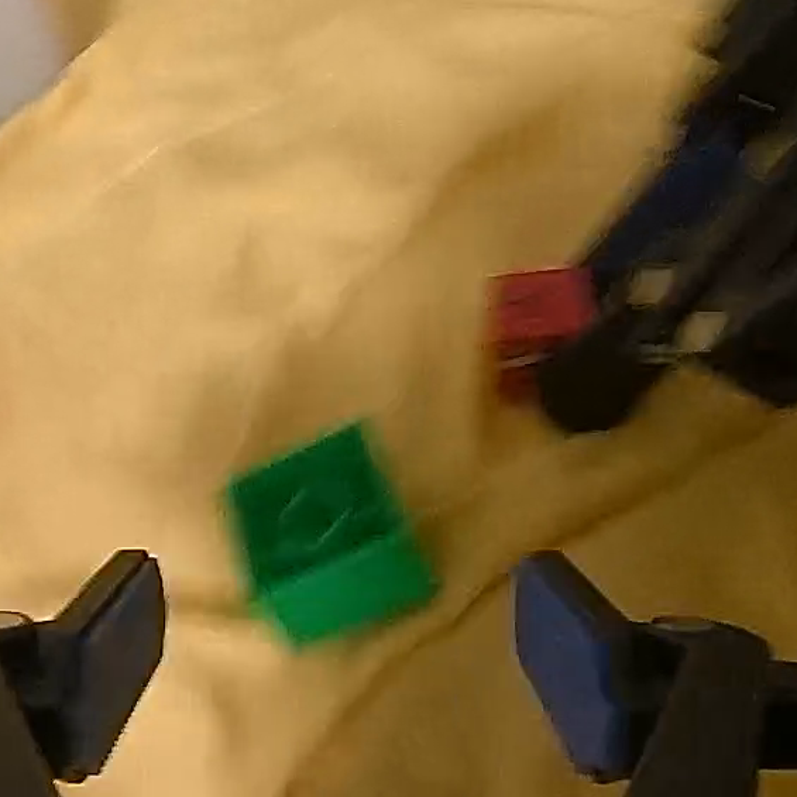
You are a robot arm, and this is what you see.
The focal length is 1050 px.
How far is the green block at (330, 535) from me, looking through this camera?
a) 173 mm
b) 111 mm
a)

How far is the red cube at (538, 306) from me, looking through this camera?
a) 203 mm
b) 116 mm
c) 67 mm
a)

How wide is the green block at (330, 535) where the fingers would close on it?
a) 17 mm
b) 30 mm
b)

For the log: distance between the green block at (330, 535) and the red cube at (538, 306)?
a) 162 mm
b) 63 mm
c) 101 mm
b)

